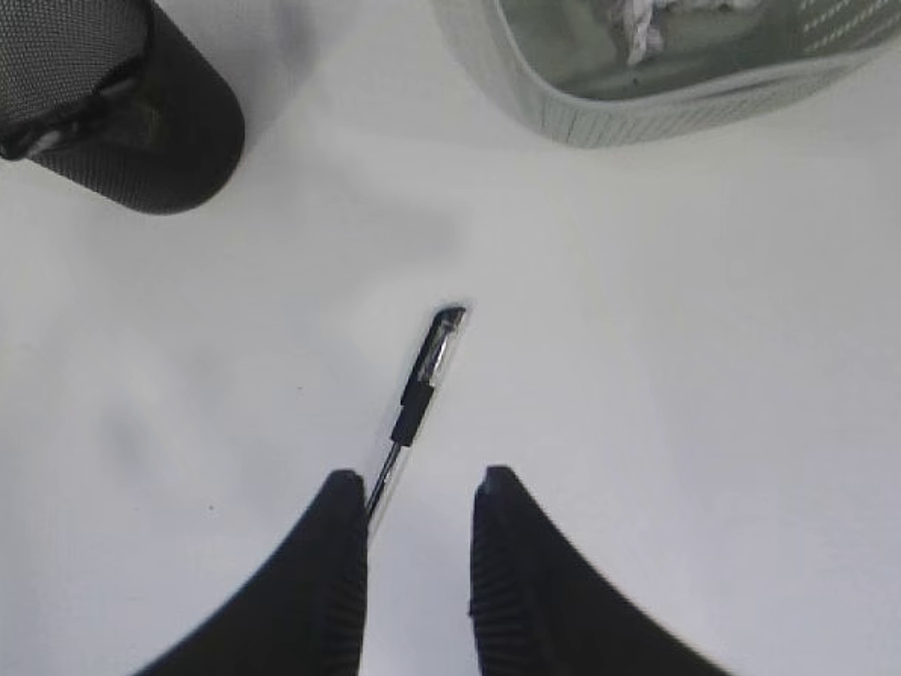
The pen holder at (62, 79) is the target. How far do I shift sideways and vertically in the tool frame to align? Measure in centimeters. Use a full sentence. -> The sideways and vertical offset from the gripper's axis to the pen holder at (62, 79) is 15.1 cm left and 3.8 cm up.
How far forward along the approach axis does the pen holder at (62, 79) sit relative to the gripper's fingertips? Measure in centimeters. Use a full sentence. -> Depth-wise, along the approach, the pen holder at (62, 79) lies in front of the fingers by 25.6 cm.
